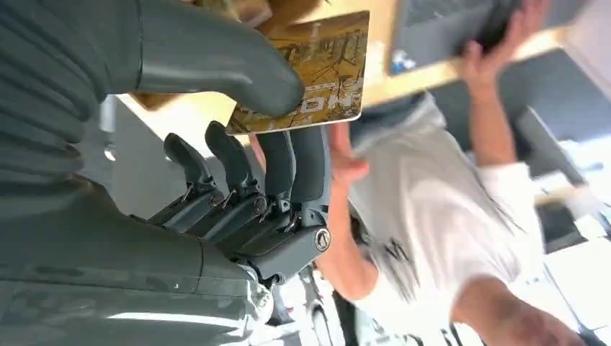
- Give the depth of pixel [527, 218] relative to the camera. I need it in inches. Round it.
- About 27 in
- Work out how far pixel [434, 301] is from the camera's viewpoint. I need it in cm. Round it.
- About 67 cm
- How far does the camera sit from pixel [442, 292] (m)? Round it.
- About 0.66 m
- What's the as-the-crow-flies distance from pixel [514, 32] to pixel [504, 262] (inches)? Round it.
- About 18 in
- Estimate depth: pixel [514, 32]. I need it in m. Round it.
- About 0.55 m
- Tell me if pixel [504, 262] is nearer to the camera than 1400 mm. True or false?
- True
